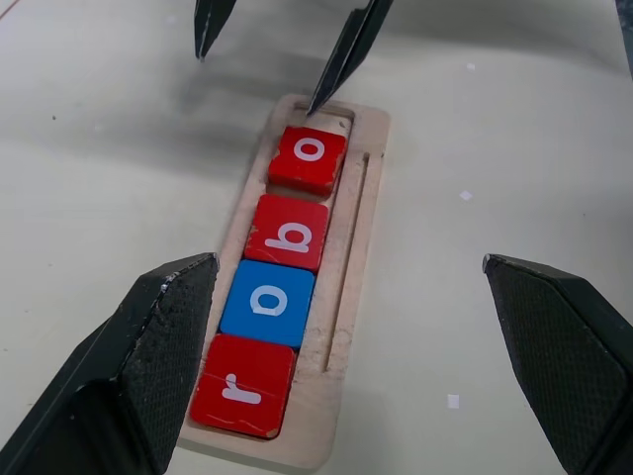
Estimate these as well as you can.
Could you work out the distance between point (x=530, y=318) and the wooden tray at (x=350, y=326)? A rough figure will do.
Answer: approximately 3 inches
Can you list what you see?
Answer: I see a wooden tray holding three red letter tiles and one blue one, a pale surface under it, and black gripper parts at the edges.
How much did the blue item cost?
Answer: I can't tell from the photo.
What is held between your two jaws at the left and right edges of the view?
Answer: Nothing, they're open and empty.
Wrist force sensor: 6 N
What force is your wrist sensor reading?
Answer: 6 N
